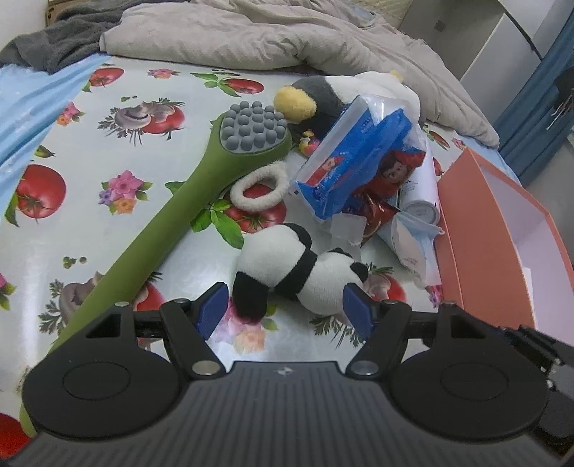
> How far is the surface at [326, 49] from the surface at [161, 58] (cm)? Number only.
32.4
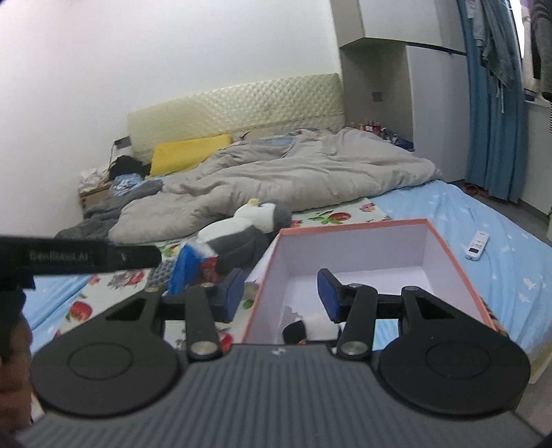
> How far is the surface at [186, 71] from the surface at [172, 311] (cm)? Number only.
221.3
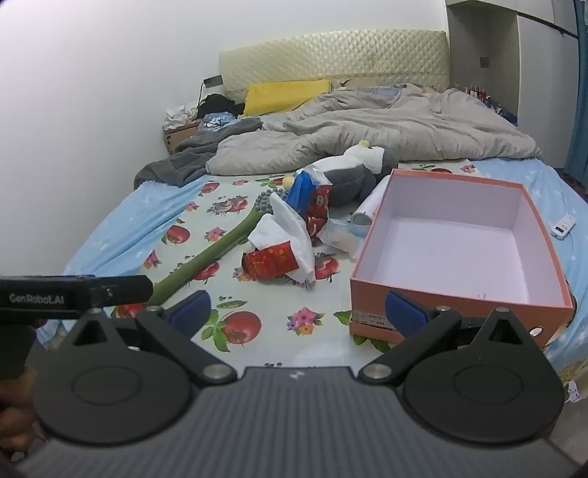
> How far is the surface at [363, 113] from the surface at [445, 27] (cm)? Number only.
149.1
